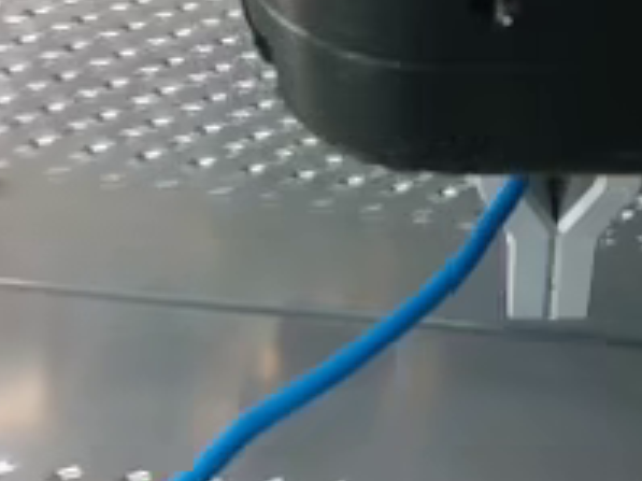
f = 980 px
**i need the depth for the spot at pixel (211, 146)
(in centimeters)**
41.1

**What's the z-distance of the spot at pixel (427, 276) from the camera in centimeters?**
37.6

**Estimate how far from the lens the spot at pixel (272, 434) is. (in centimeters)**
32.4

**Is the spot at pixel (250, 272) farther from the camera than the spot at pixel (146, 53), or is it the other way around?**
spot at pixel (146, 53)

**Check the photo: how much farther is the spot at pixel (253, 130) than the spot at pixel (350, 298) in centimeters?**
5.5

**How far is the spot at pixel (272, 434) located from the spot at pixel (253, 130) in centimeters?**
14.6

